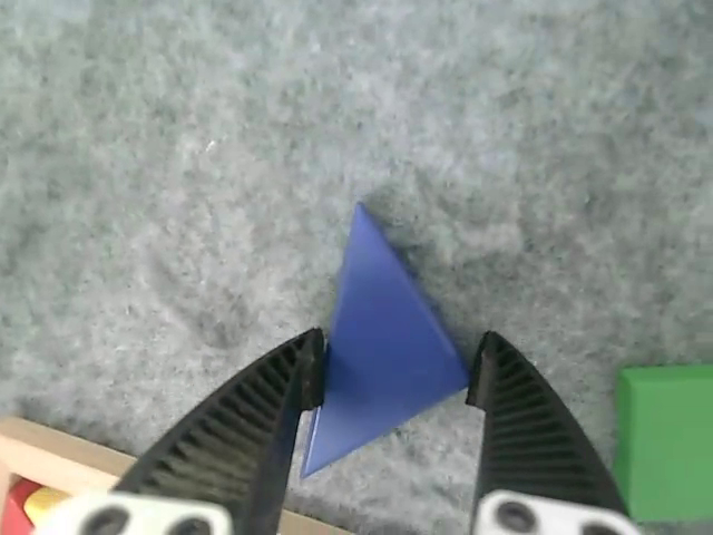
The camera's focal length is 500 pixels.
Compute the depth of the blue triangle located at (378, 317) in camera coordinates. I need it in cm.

11.2 cm

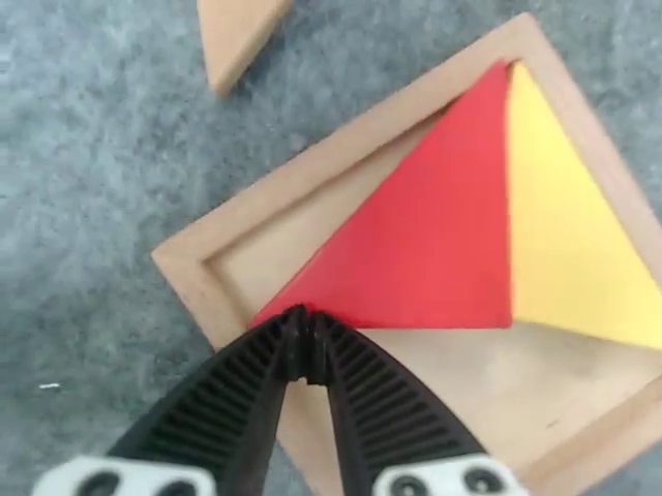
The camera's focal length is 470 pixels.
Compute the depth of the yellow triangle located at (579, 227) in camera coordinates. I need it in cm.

13.0 cm

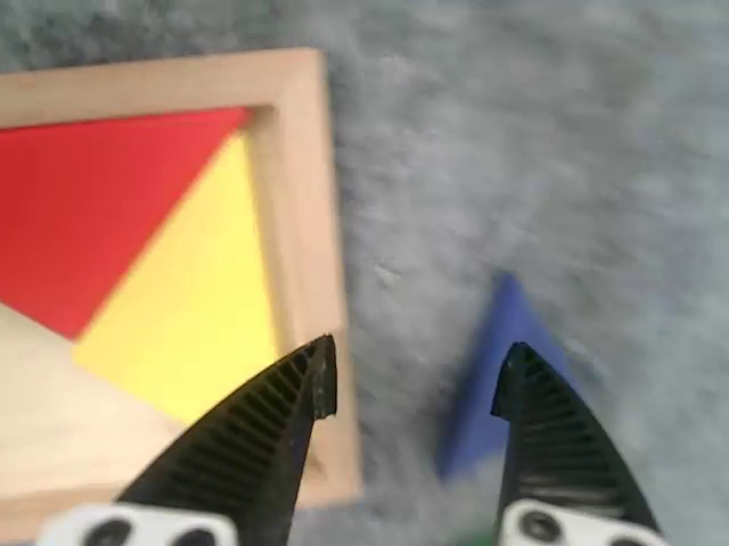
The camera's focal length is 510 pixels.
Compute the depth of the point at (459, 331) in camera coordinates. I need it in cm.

13.9 cm

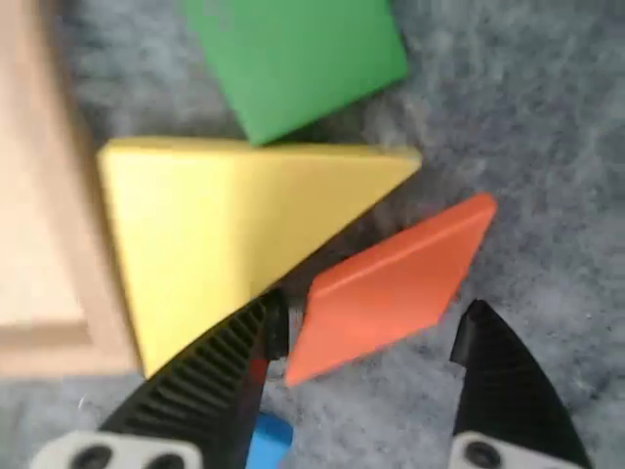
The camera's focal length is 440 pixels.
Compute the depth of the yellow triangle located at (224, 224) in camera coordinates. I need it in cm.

10.6 cm

